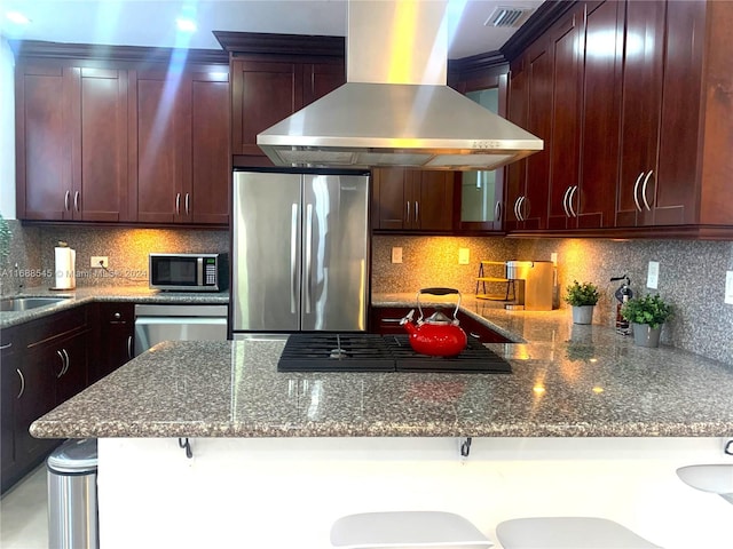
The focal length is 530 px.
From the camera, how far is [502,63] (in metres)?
3.38

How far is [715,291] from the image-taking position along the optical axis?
1.91 metres

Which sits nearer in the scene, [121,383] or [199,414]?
[199,414]

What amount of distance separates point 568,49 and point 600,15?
0.31 m

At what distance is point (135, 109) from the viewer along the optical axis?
3619 mm

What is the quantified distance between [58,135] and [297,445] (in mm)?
3219

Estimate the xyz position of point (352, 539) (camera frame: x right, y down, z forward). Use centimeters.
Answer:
(-3, 59, 118)

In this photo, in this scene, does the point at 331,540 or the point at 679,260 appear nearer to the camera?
the point at 331,540

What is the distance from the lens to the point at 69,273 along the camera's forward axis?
11.8ft

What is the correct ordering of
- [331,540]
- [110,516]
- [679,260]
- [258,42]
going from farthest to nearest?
[258,42] > [679,260] > [110,516] > [331,540]

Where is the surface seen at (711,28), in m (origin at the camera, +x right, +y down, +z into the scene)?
(1.02, -0.73, 1.55)

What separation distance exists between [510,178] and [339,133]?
179 cm

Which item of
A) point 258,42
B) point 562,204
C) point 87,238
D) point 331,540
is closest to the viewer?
point 331,540

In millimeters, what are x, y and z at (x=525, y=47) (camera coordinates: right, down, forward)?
(930, -1332, 3078)

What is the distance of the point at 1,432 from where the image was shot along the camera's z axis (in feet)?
8.35

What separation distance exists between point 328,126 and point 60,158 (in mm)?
2644

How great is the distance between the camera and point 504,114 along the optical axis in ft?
11.1

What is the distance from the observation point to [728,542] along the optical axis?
1.48m

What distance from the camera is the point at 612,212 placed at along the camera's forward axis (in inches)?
81.0

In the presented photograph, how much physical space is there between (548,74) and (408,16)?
3.57 ft

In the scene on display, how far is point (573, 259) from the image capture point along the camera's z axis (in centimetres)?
312

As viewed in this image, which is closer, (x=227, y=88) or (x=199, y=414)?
(x=199, y=414)

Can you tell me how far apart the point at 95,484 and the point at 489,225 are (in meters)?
2.72
